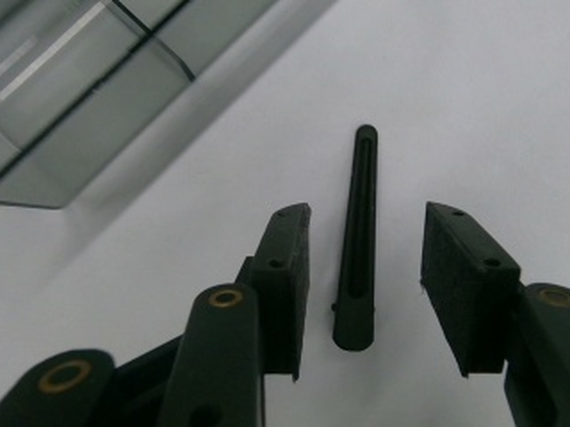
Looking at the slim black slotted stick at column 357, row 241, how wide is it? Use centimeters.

1.1 cm

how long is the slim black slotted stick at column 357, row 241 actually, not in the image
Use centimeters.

7.9 cm

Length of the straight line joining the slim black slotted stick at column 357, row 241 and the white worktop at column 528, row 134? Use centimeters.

7.8 cm

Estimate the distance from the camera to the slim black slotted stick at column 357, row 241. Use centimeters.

13.6 cm

